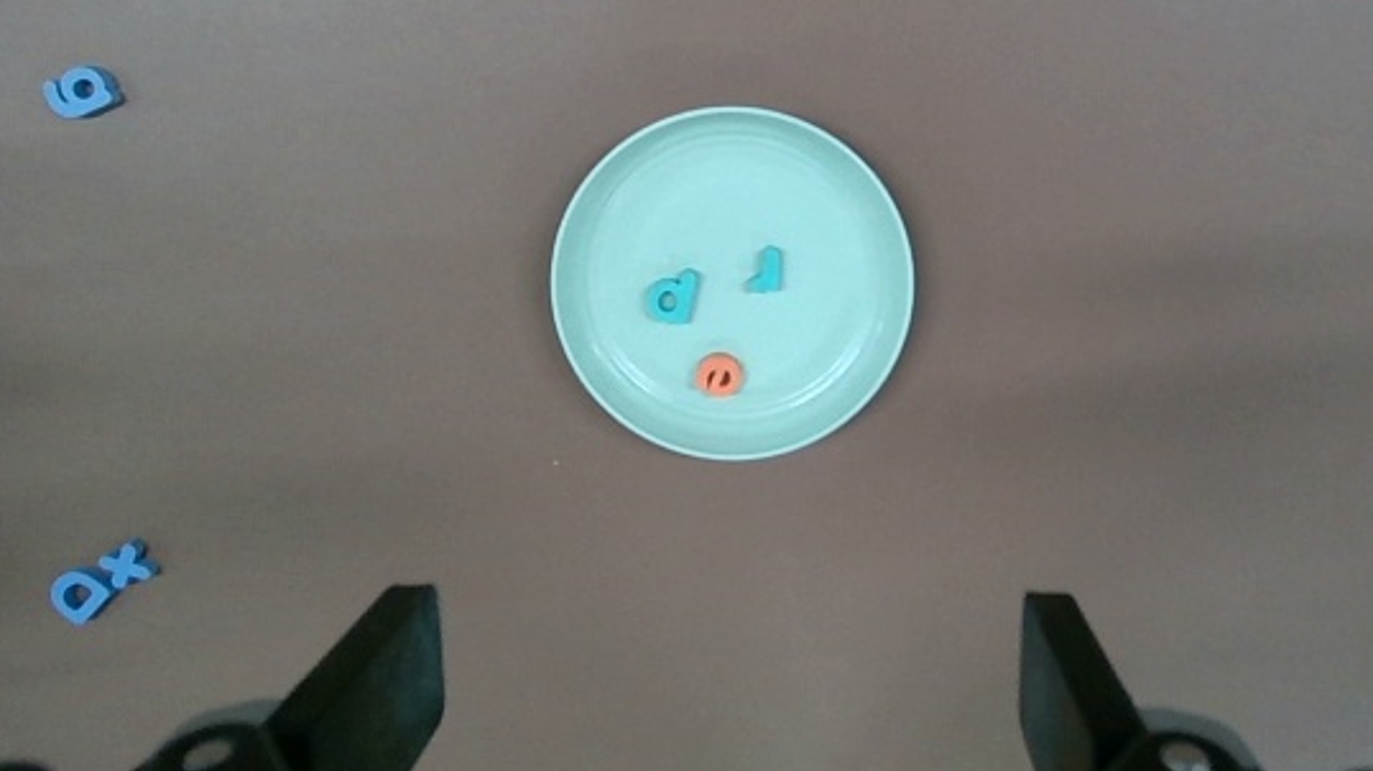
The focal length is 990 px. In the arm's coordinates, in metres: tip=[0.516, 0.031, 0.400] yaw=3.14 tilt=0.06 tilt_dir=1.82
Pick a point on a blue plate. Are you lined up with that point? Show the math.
Blue plate: at (733, 251)
Where the gripper would land: (768, 240)
Offset right in the picture ≈ -0.020 m
Offset up in the picture ≈ -0.007 m
Picture right, in the arm's axes = (cos(yaw), sin(yaw)) = (cos(3.14), sin(3.14)) = (-1.000, 0.002)
Picture up, in the arm's axes = (-sin(yaw), cos(yaw)) = (-0.002, -1.000)
Move = offset right × picture right + offset up × picture up = -0.020 × (-1.000, 0.002) + (-0.007) × (-0.002, -1.000) = (0.020, 0.007) m
Goal = tip + move = (0.516, 0.031) + (0.020, 0.007) = (0.536, 0.038) m
Distance to move = √(0.020² + 0.007²) = 0.021 m
Lined up (within 0.02 m)? 0.021 ≥ 0.02, so no
